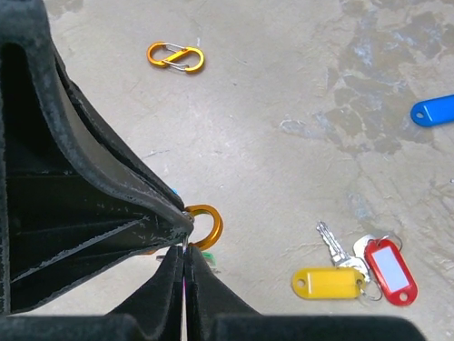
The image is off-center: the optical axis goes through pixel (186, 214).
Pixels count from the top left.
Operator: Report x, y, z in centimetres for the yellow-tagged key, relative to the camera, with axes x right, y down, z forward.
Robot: [9.0, 4.9, 25.3]
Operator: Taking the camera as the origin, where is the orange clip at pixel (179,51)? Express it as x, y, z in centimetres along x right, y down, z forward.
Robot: [-0.6, -14.1, 30.7]
